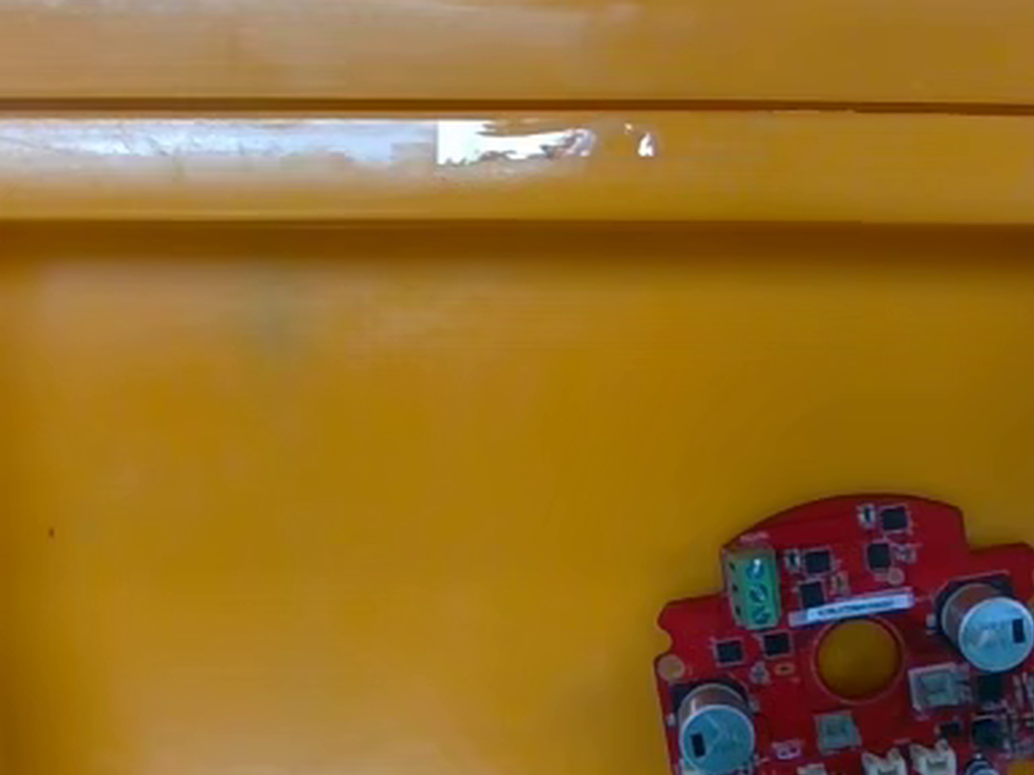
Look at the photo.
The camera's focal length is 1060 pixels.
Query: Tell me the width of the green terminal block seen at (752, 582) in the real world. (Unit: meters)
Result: About 0.011 metres
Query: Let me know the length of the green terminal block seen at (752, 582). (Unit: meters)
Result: About 0.017 metres
